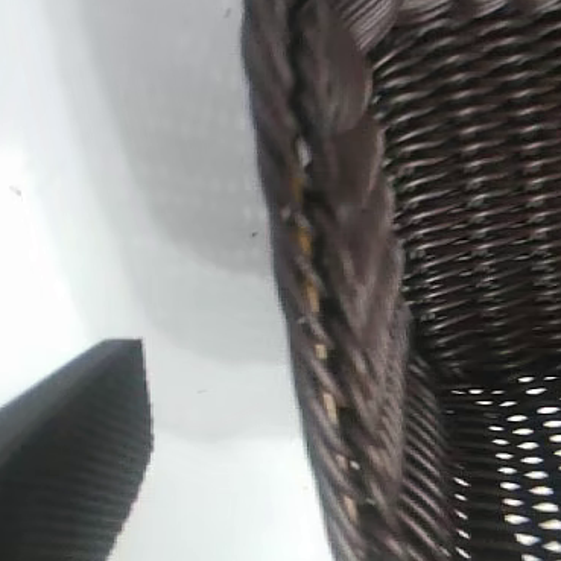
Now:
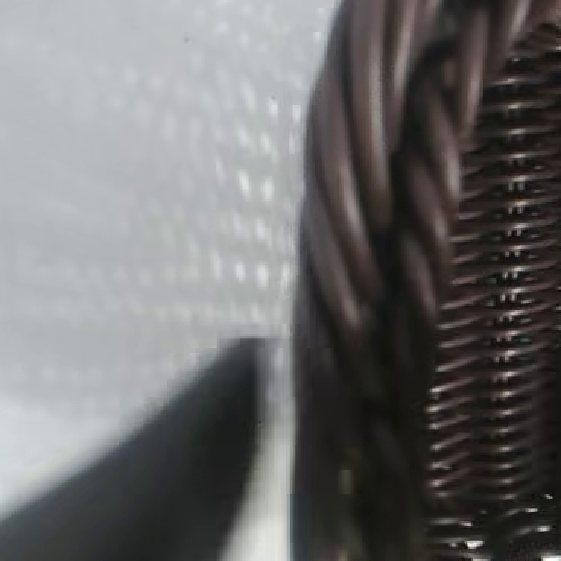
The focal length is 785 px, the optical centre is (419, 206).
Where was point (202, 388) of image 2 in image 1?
on the gripper
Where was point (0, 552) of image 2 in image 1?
on the gripper
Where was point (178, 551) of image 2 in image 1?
on the gripper
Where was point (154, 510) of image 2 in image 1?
on the gripper
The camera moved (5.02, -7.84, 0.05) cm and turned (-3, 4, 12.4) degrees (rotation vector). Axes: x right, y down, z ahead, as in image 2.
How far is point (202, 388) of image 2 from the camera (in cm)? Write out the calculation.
Same point in image 1: it moves with the camera, so can't triangulate
Depth by eye ≈ 10.4 cm
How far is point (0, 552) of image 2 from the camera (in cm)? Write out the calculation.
Same point in image 1: it moves with the camera, so can't triangulate
Depth by eye ≈ 6.6 cm
